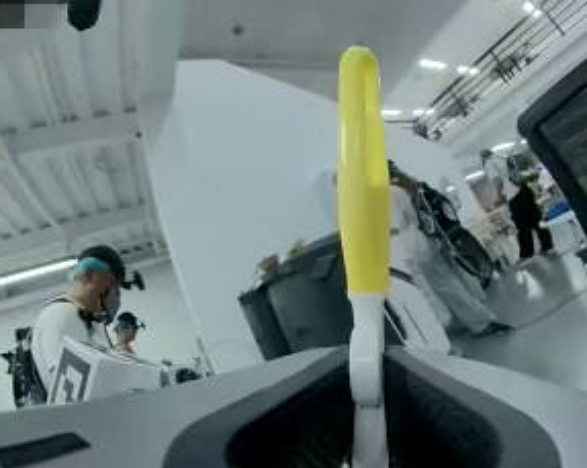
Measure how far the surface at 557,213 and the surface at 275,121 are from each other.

8.1 ft

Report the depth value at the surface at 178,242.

5.8 ft

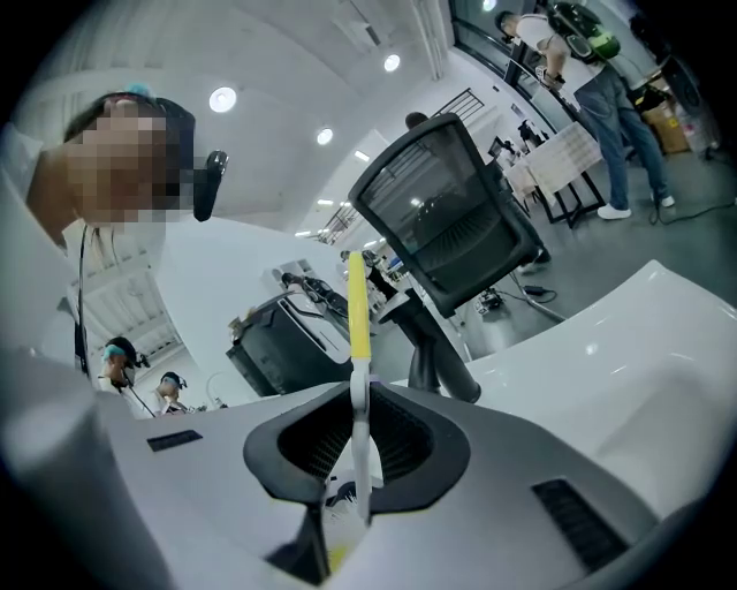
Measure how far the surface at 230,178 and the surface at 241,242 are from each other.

7.7 ft

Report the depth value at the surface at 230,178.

9.9 ft

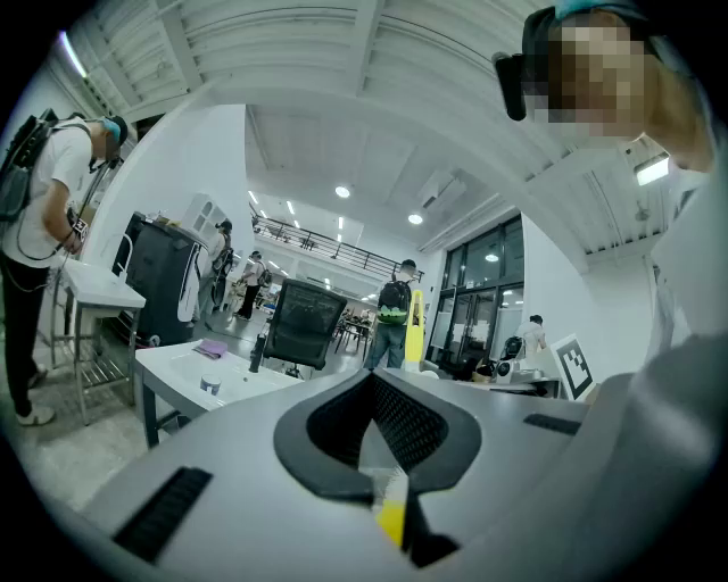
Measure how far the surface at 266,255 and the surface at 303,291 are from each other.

17.8 ft

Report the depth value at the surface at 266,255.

17.9 ft

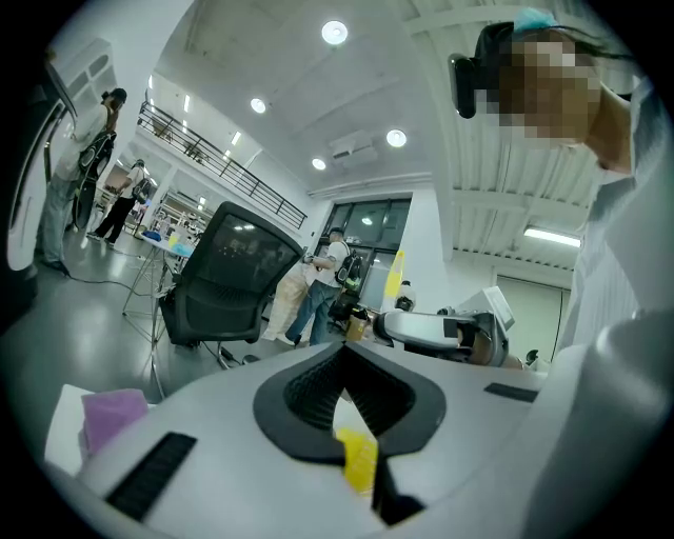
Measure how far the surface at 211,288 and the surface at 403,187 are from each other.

16.3 ft

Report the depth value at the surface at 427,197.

12.1 ft

